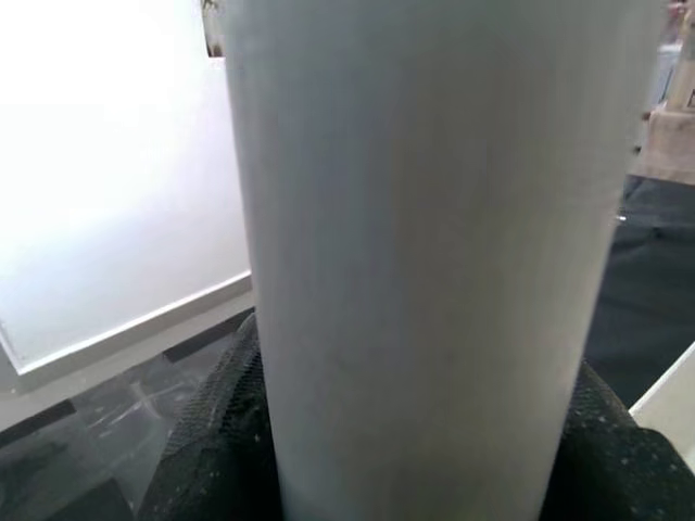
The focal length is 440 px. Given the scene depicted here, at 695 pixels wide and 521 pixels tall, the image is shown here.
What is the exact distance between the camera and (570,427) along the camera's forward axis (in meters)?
0.062

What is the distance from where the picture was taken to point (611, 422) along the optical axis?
0.061 m

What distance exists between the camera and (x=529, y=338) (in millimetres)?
48

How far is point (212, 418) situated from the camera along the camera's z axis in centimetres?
6.2

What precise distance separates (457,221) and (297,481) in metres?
0.039

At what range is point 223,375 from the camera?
67mm

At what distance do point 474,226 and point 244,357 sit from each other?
0.141ft

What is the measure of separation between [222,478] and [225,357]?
1.9cm

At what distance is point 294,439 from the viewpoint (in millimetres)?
55

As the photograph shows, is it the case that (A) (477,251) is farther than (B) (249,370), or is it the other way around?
(B) (249,370)

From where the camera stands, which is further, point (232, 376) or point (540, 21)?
point (232, 376)

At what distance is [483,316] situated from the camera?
4.6cm

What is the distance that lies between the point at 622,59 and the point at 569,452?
0.051m

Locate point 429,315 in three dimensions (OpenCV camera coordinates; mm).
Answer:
(9, 6, 46)

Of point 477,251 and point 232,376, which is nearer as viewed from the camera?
point 477,251

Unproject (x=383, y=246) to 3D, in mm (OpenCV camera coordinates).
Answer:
(4, -1, 44)

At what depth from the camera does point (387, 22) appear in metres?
0.037

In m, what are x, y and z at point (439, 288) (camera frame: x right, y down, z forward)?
(0.009, 0.003, 0.045)

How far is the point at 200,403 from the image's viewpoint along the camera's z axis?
0.064 meters
